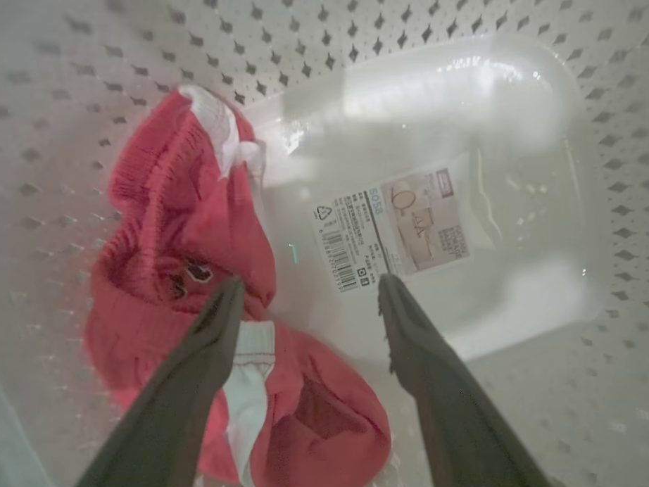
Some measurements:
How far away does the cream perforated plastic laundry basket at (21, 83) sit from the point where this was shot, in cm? 10.3 cm
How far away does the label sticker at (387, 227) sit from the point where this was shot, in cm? 21.8 cm
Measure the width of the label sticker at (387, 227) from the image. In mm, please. 61 mm
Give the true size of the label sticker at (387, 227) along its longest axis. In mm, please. 90 mm
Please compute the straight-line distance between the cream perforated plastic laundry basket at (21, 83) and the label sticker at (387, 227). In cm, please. 18.1 cm
